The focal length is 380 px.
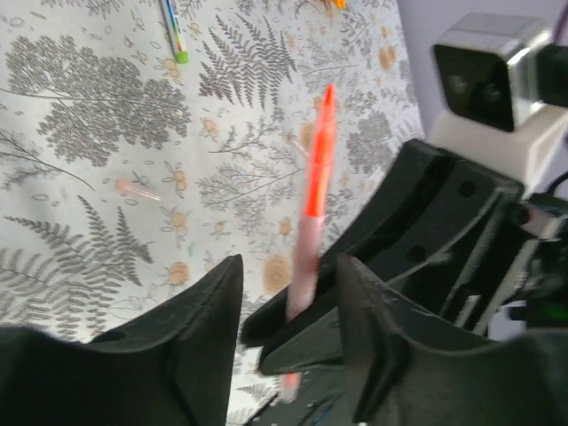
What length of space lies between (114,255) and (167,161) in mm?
86

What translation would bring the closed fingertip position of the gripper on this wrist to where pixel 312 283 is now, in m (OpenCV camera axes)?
(0.008, 0.008, 0.004)

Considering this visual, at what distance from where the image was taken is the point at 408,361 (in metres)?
0.061

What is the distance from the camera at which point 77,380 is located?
45 mm

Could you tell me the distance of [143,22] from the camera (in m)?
0.313

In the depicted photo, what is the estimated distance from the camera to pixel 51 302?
0.245 meters

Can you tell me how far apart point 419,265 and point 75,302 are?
0.727 feet

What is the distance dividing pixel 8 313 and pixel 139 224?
98 millimetres

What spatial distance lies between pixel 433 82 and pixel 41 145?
0.684 meters

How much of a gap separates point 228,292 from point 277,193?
0.298 m

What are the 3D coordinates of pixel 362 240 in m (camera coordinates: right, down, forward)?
(0.036, 0.012, 0.171)

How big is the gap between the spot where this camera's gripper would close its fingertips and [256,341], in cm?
3.8

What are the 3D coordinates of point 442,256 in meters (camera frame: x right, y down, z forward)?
(0.067, 0.018, 0.157)

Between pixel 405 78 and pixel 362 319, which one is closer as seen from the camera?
pixel 362 319

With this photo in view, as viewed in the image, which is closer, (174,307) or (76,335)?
(174,307)

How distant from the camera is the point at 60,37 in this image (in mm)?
265

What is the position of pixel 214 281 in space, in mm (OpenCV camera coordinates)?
(-20, 20, 110)

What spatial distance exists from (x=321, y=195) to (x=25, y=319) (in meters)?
0.208

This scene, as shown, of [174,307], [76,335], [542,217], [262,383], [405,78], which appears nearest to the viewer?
[174,307]

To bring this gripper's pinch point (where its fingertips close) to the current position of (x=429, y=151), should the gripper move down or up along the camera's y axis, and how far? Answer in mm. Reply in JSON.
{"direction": "up", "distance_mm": 48}

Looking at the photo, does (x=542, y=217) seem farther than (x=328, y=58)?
No

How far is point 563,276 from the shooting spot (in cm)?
20.9

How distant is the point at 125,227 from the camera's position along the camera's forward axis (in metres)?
0.285

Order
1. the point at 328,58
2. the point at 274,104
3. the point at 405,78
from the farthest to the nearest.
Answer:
the point at 405,78
the point at 328,58
the point at 274,104

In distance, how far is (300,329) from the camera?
0.153 m

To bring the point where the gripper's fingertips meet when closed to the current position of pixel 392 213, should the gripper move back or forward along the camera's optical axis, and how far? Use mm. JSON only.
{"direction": "forward", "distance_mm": 21}

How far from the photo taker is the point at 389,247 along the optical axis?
0.563 feet
